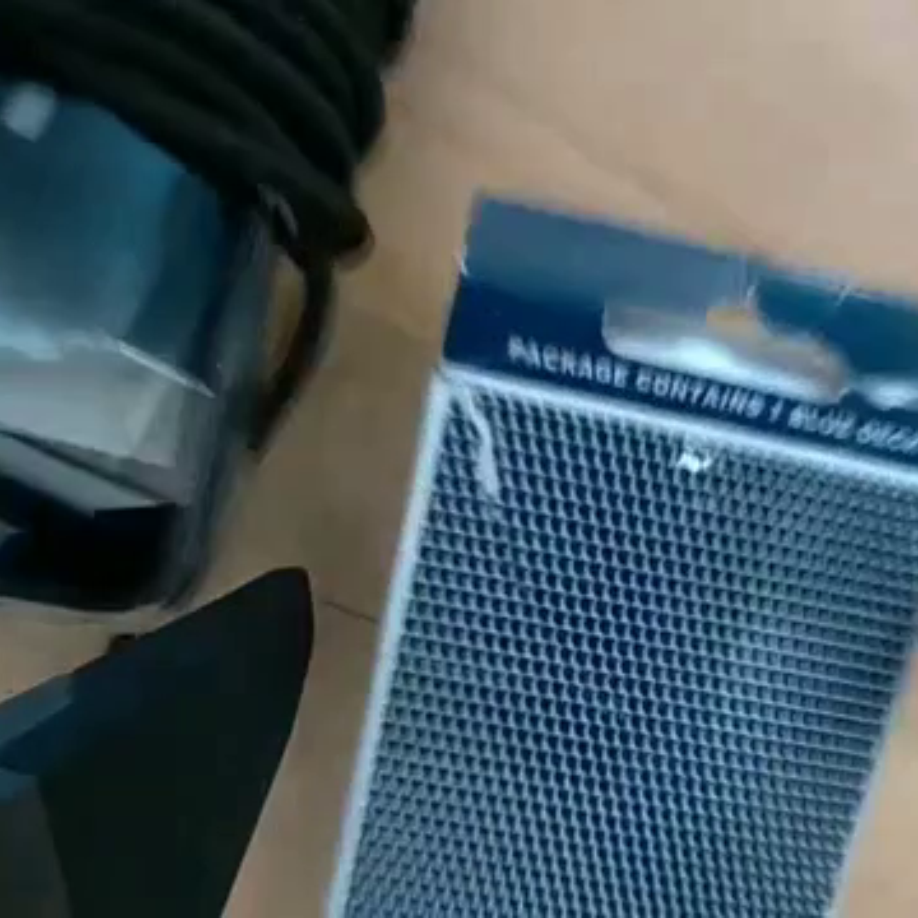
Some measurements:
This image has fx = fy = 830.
<question>What horizontal-and-vertical displacement aligns the gripper with the blue-topped retail package @ (710, 562) (millimetres)?</question>
<answer>7 millimetres to the right, 15 millimetres up</answer>
<question>Need depth of the blue-topped retail package @ (710, 562) from the camera.
1) 147 millimetres
2) 52 millimetres
3) 87 millimetres</question>
<answer>3)</answer>
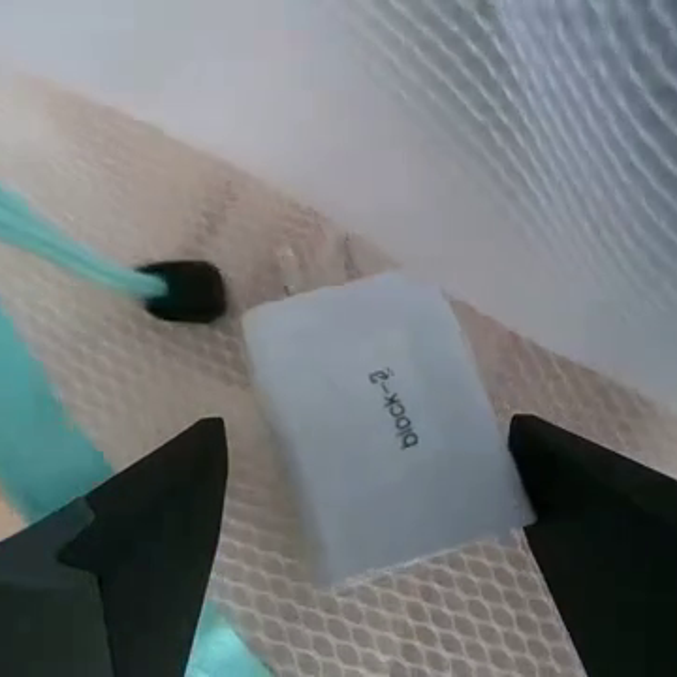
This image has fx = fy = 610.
<question>What horizontal-and-vertical displacement aligns the gripper with the small white tag (millimetres)?</question>
<answer>2 millimetres to the right, 8 millimetres up</answer>
<question>Need depth of the small white tag from the camera.
1) 54 millimetres
2) 100 millimetres</question>
<answer>2)</answer>
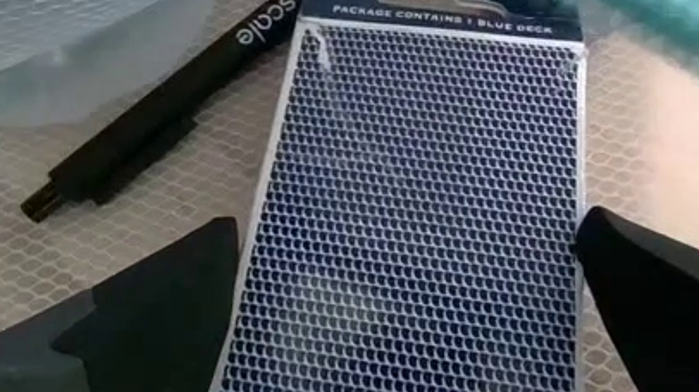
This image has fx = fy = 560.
<question>What horizontal-and-vertical displacement aligns the gripper with the black pen?
1) 54 millimetres to the left, 20 millimetres up
2) 54 millimetres to the right, 20 millimetres down
3) 54 millimetres to the right, 20 millimetres up
4) 54 millimetres to the left, 20 millimetres down</question>
<answer>1)</answer>
<question>Need depth of the blue card pack from the camera.
1) 54 millimetres
2) 114 millimetres</question>
<answer>2)</answer>
